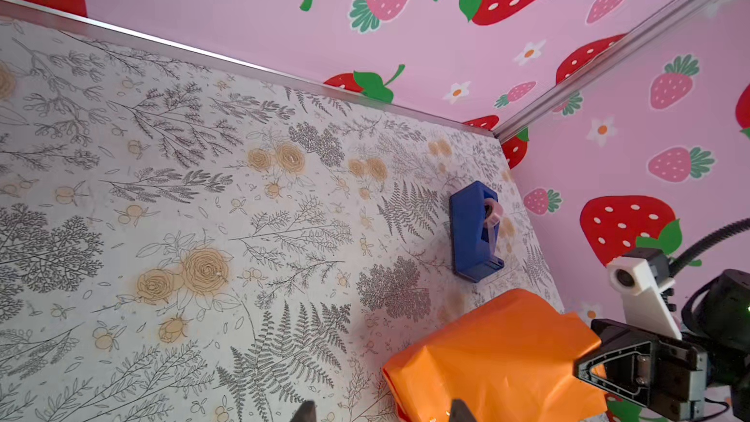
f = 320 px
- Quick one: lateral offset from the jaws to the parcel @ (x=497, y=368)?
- Right 0.106 m
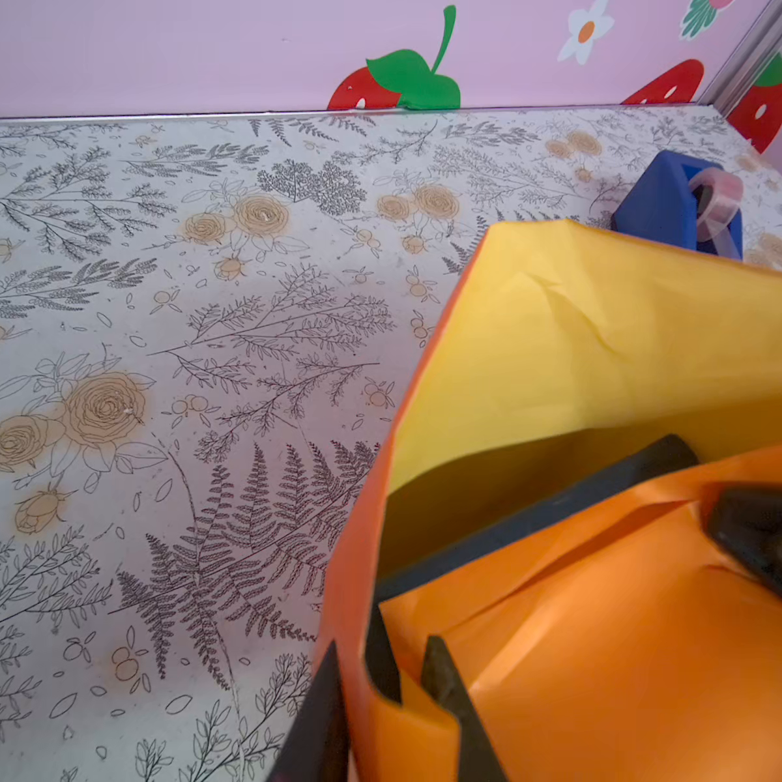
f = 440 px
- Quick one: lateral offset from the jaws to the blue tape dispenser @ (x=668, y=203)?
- Right 0.209 m
